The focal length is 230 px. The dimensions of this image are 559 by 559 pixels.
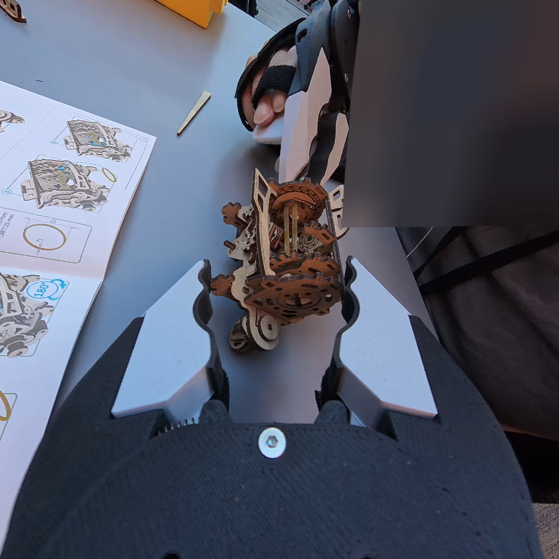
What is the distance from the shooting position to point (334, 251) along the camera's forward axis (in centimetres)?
13.6

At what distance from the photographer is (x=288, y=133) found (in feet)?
0.523

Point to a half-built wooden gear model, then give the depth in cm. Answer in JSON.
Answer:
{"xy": [293, 299], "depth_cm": 12.7}

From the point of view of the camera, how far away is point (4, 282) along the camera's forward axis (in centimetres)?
11.6

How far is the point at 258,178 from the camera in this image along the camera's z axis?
0.141 meters

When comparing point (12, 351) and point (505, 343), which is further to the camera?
point (505, 343)

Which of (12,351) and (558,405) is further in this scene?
(558,405)

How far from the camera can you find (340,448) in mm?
49

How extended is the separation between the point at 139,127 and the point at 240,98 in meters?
0.098

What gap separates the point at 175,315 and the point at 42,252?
0.344ft

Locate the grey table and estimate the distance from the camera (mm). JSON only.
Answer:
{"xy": [121, 60], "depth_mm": 248}

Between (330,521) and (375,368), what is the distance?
0.127 ft

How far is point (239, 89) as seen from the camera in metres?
0.218

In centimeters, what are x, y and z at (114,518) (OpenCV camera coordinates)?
(-2.9, 4.2, 4.1)

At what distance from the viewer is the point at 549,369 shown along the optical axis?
190 millimetres

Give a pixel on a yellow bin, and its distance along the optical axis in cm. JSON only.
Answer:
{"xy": [196, 9], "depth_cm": 35.3}

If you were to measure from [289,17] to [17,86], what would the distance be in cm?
518.3

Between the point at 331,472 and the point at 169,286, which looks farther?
the point at 169,286

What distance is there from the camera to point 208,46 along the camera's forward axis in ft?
1.149

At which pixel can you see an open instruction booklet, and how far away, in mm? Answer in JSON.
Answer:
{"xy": [60, 181], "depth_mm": 154}

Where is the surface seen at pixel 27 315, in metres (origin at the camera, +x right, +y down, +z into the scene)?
(-0.121, 0.017, 0.112)
